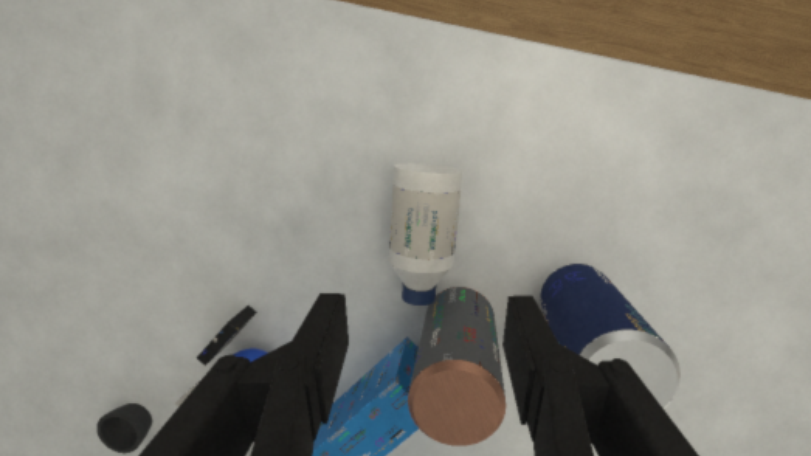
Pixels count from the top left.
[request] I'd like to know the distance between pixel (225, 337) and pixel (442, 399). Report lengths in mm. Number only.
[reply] 227
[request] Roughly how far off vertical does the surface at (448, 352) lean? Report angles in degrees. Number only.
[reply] 0
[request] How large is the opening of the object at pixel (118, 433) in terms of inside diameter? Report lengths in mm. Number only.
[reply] 41
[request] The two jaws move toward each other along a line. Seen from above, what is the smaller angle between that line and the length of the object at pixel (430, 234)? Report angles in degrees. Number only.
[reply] 87
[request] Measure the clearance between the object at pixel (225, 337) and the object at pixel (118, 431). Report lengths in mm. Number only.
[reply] 126
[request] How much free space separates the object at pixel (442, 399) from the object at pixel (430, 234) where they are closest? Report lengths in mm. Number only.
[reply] 5
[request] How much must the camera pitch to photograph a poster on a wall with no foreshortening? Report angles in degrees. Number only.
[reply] 72
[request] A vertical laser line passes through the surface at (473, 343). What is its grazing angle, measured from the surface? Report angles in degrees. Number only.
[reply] 0
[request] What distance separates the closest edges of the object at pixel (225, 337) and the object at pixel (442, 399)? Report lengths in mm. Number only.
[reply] 173
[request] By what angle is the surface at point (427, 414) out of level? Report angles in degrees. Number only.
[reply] 0
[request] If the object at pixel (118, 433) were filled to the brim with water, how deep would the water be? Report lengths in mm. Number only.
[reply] 17
